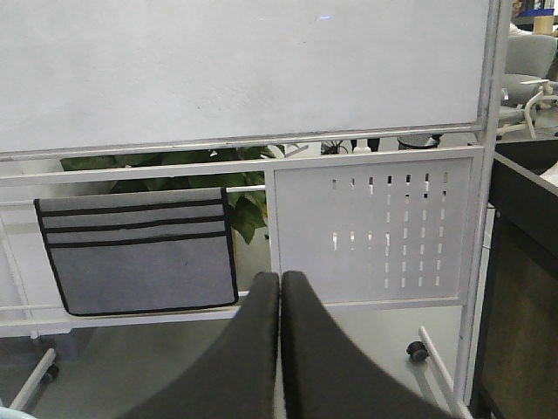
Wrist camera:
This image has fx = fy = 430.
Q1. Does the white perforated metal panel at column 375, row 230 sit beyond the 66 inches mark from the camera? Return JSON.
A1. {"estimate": false}

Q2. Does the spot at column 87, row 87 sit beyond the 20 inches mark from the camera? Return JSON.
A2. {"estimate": true}

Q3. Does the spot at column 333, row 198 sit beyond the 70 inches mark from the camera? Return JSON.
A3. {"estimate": false}

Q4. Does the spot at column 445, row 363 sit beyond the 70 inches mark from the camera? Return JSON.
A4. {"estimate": false}

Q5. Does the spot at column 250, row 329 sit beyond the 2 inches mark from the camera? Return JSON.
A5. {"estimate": true}

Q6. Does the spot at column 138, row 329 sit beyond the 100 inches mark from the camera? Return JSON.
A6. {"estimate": false}

